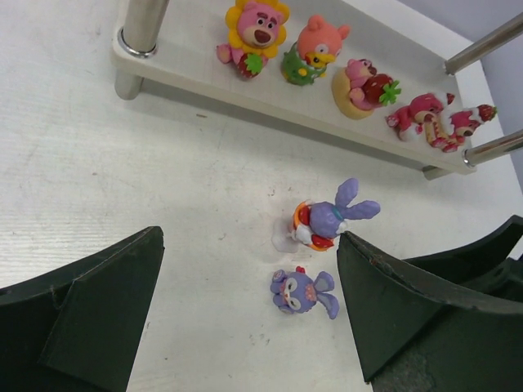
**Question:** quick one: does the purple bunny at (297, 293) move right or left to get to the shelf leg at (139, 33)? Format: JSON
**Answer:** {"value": "left"}

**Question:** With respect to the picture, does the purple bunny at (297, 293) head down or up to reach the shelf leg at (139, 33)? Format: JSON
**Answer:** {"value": "up"}

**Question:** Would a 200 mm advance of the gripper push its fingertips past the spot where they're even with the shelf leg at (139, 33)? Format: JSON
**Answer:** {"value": true}

